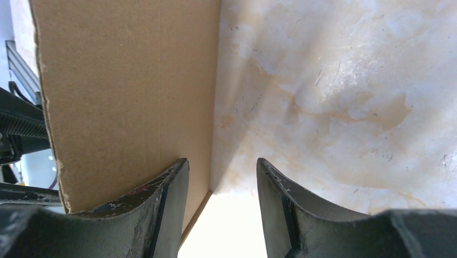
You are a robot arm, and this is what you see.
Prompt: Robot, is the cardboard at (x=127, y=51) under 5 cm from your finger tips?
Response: no

